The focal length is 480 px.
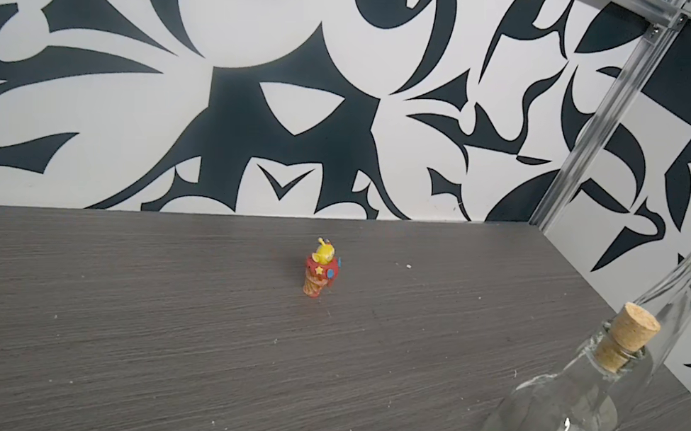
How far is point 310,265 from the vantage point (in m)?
0.556

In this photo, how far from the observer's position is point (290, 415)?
44.8 centimetres

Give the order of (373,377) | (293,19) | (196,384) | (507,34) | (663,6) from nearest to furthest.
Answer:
(196,384)
(373,377)
(293,19)
(507,34)
(663,6)

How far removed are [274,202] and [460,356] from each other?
1.105ft

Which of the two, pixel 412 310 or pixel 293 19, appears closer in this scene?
pixel 293 19

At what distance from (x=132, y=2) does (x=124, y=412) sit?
0.372 meters

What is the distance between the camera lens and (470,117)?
784mm

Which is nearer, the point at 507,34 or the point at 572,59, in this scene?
the point at 507,34

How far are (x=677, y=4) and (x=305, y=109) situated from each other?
643mm

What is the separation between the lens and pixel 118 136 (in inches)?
22.92

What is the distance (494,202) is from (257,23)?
558mm

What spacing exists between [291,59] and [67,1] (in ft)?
0.752

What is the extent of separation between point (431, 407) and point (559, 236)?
623 millimetres

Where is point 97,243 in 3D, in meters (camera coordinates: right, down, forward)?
(-0.272, 0.032, 0.555)

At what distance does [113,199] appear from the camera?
0.618 metres

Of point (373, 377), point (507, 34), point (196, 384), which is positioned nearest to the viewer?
point (196, 384)

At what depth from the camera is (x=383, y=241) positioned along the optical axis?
73.6 cm

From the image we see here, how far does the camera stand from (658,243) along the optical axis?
31.70 inches

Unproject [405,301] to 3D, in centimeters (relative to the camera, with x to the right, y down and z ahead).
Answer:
(8.5, 11.2, 64.0)

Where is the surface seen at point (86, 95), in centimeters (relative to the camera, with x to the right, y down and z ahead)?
(-27.1, -11.5, 54.8)

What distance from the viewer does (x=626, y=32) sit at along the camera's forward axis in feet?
2.697

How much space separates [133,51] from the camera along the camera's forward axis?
0.542m

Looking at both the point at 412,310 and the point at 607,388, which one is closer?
the point at 607,388
